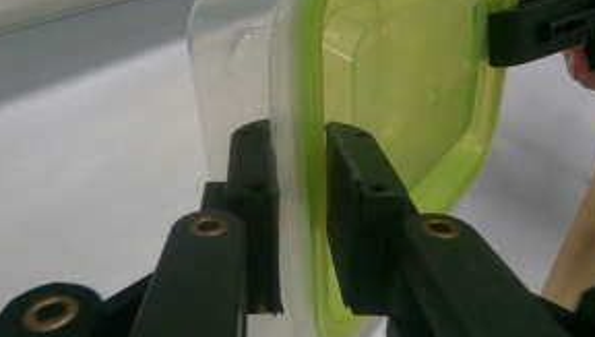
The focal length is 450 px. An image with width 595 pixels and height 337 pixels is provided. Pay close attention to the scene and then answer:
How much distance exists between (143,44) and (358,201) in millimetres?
210

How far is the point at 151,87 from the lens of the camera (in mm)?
235

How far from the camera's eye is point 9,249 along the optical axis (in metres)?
0.16

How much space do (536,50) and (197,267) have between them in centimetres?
18.9

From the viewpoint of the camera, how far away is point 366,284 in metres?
0.09

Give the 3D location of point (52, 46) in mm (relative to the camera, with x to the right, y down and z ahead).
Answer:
(-127, -63, 224)

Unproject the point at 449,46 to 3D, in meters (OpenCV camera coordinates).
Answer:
(0.065, -0.053, 0.199)

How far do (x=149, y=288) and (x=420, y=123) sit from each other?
0.17m

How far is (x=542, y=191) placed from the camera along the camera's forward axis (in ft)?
1.05

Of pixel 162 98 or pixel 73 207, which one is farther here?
pixel 162 98

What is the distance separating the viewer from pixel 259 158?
0.312ft

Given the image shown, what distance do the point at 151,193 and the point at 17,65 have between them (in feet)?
0.31

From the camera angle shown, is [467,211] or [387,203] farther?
[467,211]

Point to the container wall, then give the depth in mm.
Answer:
(300, 180), 105 mm

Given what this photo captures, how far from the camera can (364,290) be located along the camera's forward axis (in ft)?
0.29

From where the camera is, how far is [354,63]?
0.17 metres

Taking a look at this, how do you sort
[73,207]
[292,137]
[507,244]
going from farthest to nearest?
[507,244]
[73,207]
[292,137]

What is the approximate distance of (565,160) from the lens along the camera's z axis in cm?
35.7
